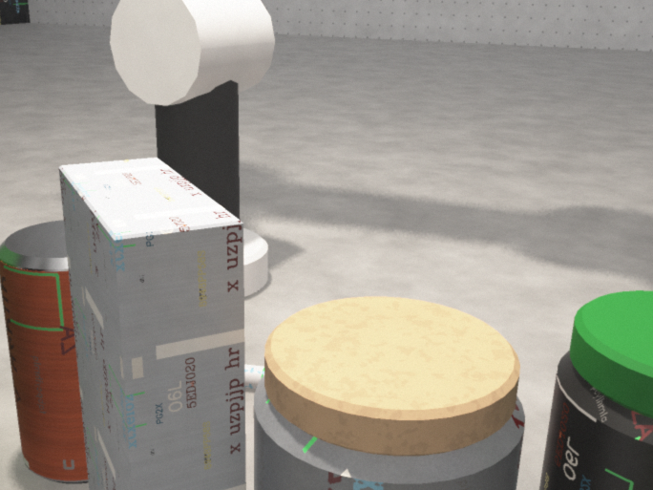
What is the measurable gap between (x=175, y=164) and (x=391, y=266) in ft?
0.72

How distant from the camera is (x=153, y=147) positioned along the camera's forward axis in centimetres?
111.6

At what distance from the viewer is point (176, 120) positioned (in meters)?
0.55

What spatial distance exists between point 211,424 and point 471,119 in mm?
1258

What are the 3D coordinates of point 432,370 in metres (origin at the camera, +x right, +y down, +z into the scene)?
(0.032, 0.038, 0.225)

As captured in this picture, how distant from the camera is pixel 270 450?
226 mm

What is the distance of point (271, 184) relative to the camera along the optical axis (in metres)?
0.93

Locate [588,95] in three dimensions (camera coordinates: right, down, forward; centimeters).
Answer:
(62.2, -35.6, 178.0)

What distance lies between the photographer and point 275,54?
2519 mm

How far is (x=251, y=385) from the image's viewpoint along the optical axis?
1.515ft

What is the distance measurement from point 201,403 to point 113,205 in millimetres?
66

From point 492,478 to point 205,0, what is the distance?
16.19 inches

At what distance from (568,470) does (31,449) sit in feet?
0.87

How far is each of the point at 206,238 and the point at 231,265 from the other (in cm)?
1.2

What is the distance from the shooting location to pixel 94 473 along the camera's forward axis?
29.7 cm

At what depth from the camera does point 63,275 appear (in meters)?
0.33

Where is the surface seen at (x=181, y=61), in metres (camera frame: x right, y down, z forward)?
(-0.101, -0.128, 0.518)

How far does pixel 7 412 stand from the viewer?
43.5 cm
